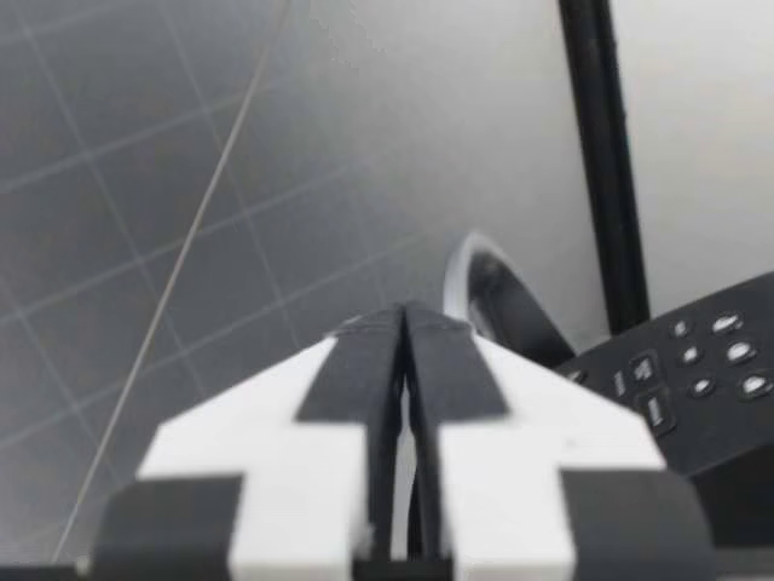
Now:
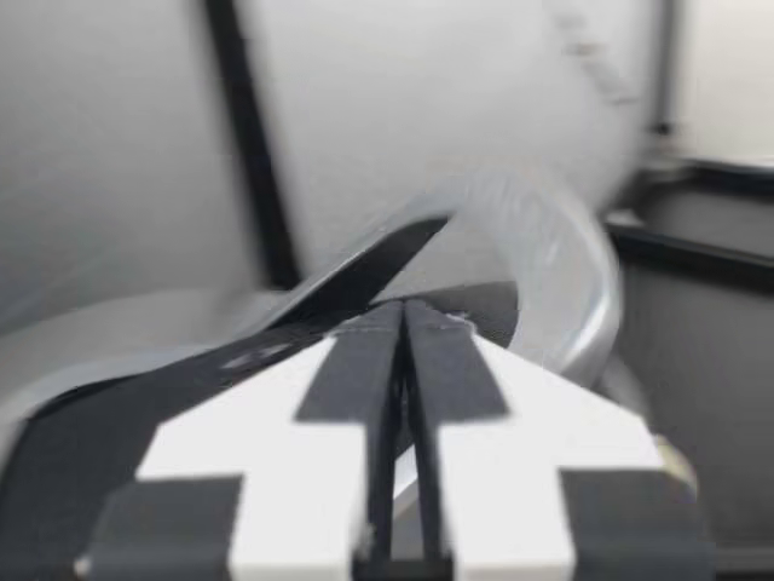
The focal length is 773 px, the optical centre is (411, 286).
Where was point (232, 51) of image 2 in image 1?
[618, 117]
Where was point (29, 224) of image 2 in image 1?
[436, 257]
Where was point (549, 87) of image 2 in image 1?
out of view
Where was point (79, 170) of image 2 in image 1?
[478, 215]
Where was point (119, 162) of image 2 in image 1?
[509, 210]
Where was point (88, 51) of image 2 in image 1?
[501, 117]
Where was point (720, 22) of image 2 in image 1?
out of view
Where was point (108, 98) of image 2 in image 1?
[509, 156]
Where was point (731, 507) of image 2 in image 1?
out of view
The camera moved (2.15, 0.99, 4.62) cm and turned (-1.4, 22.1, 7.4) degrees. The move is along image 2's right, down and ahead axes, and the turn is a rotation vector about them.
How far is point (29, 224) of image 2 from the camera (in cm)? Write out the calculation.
Match in image 1: (436, 257)
Lens distortion: small
With the camera's turn undone = (436, 257) rotated by (1.4, -22.1, -7.4) degrees = (121, 252)
Disparity in x = 121 − 29 = 92 px
Pixels from centre = 121 − 411 = -290 px
Depth = (focal length × move right − pixels from centre × move ahead) / disparity = (773 × 2.15 − (-290) × 4.62) / 92 = (1661.95 − (-1339.8)) / 92 = 3001.75 / 92 = 32.6 cm
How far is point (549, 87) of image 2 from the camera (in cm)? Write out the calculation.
Match in image 1: out of view, so can't triangulate
Depth by eye ≈ 59.3 cm
